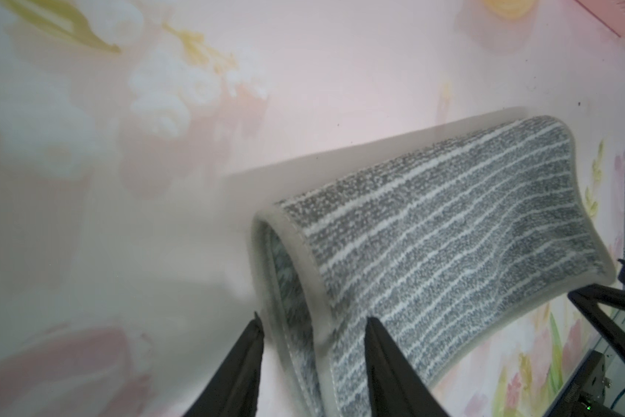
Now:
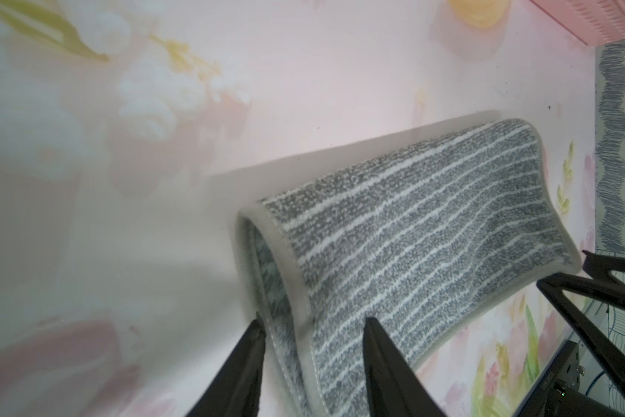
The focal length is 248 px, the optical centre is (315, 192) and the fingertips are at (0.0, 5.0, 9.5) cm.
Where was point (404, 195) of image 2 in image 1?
[430, 197]
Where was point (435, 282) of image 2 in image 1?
[459, 289]
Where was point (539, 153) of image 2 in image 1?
[571, 153]
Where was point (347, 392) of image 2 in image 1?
[366, 405]
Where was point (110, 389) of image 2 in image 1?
[121, 399]
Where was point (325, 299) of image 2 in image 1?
[346, 309]
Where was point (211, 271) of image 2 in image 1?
[225, 281]
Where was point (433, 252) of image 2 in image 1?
[457, 258]
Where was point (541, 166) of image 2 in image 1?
[573, 167]
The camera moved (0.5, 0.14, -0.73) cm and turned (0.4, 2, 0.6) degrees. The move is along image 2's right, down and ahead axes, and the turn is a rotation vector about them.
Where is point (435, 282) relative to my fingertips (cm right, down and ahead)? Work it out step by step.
Match in image 1: (459, 289)
Lens distortion: small
With the camera's turn undone = (459, 289) rotated by (-0.4, -2, -0.6) degrees = (449, 288)
Disparity in x = 449 - 435 = 14 px
Pixels from centre = 449 - 315 = 134 px
Depth = (focal length * move right - pixels from centre * move ahead) / disparity = (248 * 0.5 - 134 * (-0.73)) / 14 = (124 - (-97.82)) / 14 = 221.82 / 14 = 15.8 cm
Right of the camera: about 7.7 cm
Down from the camera: about 5.4 cm
From the fingertips = (right, down, depth) - fingertips = (7.7, 5.4, 15.8) - (0.0, 5.0, 9.5) = (7.7, 0.4, 6.3) cm
Would closing now pinch that exact spot? no
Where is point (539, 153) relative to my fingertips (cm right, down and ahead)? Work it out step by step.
Match in image 1: (571, 153)
Lens distortion: small
With the camera's turn undone = (571, 153) rotated by (-0.4, -2, -0.6) degrees = (553, 154)
Disparity in x = 553 - 539 = 14 px
Pixels from centre = 553 - 315 = 238 px
Depth = (focal length * move right - pixels from centre * move ahead) / disparity = (248 * 0.5 - 238 * (-0.73)) / 14 = (124 - (-173.74)) / 14 = 297.74 / 14 = 21.3 cm
Right of the camera: about 19.3 cm
Down from the camera: about -3.1 cm
From the fingertips = (right, down, depth) - fingertips = (19.3, -3.1, 21.3) - (0.0, 5.0, 9.5) = (19.3, -8.1, 11.8) cm
Would closing now pinch that exact spot? no
